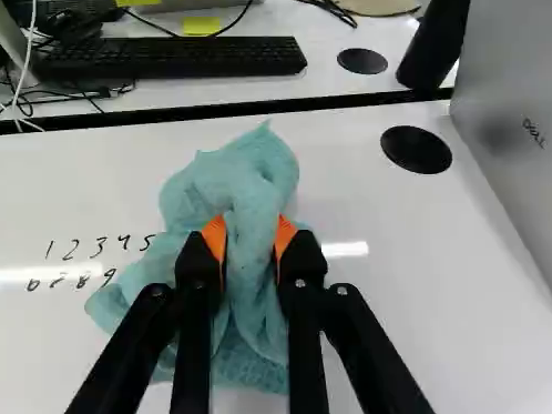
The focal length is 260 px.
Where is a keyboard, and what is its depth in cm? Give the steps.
Pixel: (221, 56)
Opposite edges: (42, 60), (302, 55)
Apparent size = √((302 - 42)² + (60 - 55)²) = 260 px
Physical size ≈ 42.4 cm
Depth = focal length · physical size / apparent size = 260 · 42.4 / 260 = 42.4 cm
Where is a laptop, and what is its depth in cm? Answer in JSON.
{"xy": [521, 101], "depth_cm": 23.3}
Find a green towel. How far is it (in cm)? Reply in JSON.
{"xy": [243, 181], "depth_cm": 15.1}
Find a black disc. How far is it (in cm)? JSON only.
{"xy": [412, 148], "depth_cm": 35.4}
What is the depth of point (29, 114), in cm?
38.7
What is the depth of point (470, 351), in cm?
21.0
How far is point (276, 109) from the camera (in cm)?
41.8
